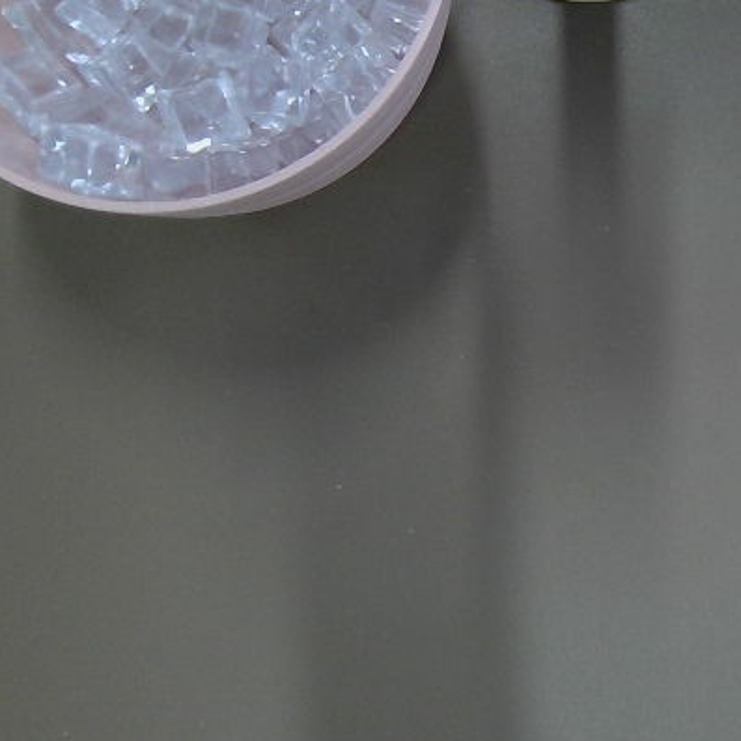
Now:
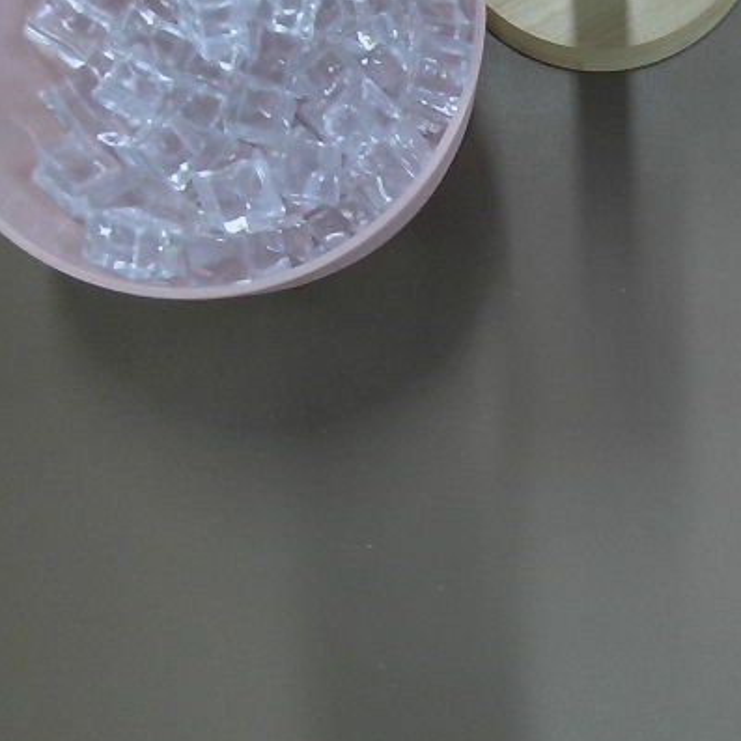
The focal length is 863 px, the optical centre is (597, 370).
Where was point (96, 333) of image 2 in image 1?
[64, 265]
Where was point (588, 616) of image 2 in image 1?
[564, 565]
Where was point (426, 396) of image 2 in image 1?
[401, 335]
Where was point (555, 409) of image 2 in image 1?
[534, 351]
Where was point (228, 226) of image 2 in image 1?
[191, 147]
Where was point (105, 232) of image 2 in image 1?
[60, 146]
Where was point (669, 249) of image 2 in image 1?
[655, 187]
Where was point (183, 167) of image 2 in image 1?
[150, 89]
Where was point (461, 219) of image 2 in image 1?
[440, 153]
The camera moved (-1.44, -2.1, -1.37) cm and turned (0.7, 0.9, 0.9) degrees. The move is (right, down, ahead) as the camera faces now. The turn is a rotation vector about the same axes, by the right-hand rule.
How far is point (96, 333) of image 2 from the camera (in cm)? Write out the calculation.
Same point in image 1: (64, 265)
Lens distortion: small
With the camera's turn undone = (64, 265) rotated by (-0.7, -0.9, -0.9) degrees = (44, 283)
Disparity in x = 44 - 96 = -52 px
Pixels from centre = 44 - 597 = -553 px
Depth = (focal length * move right - pixels from centre * move ahead) / disparity = (863 * (-1.44) - (-553) * (-1.37)) / (-52) = (-1242.72 - 757.61) / (-52) = -2000.33 / (-52) = 38.5 cm
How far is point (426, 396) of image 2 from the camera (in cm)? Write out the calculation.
Same point in image 1: (401, 335)
Lens distortion: small
With the camera's turn undone = (401, 335) rotated by (-0.7, -0.9, -0.9) degrees = (386, 349)
Disparity in y = 349 - 396 = -47 px
Pixels from centre = 349 - 370 = -21 px
Depth = (focal length * move down - pixels from centre * move ahead) / disparity = (863 * (-2.1) - (-21) * (-1.37)) / (-47) = (-1812.3 - 28.77) / (-47) = -1841.07 / (-47) = 39.2 cm
